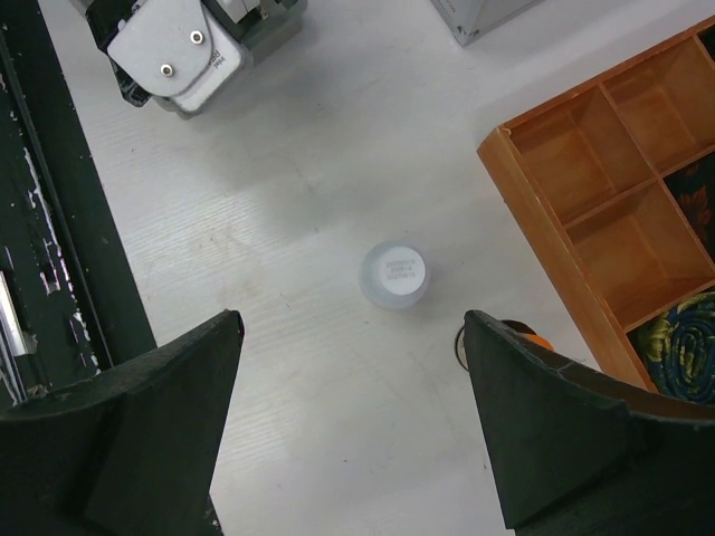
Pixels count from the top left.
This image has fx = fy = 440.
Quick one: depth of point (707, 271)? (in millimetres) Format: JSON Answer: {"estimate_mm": 313}
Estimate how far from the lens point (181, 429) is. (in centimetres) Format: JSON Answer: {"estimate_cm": 10}
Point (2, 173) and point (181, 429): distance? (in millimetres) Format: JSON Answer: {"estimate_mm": 372}
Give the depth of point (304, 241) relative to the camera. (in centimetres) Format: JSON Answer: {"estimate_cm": 35}
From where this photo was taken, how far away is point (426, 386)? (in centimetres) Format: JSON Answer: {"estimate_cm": 34}
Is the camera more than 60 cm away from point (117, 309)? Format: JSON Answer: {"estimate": false}
